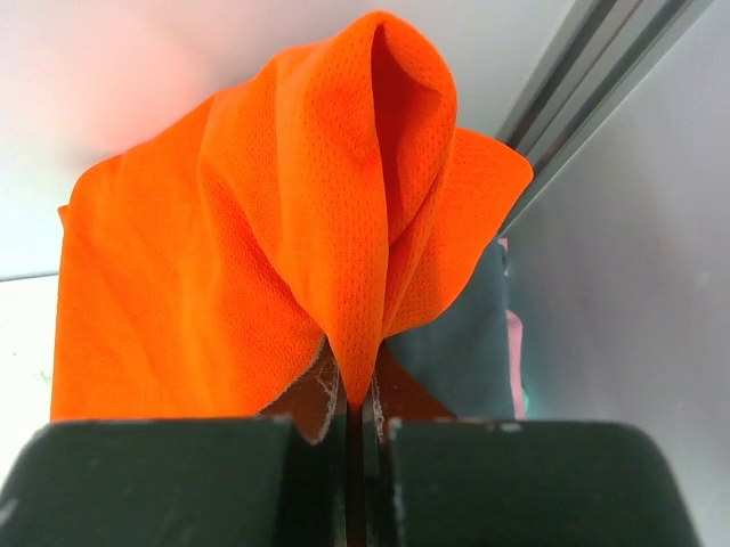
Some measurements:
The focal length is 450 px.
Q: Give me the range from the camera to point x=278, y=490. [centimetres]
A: 3.3
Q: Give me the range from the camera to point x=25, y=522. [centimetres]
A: 3.0
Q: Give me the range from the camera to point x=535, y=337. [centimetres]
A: 29.5
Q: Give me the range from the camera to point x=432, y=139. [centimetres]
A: 10.4
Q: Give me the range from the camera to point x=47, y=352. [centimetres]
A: 33.6
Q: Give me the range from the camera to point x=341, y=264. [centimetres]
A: 9.7
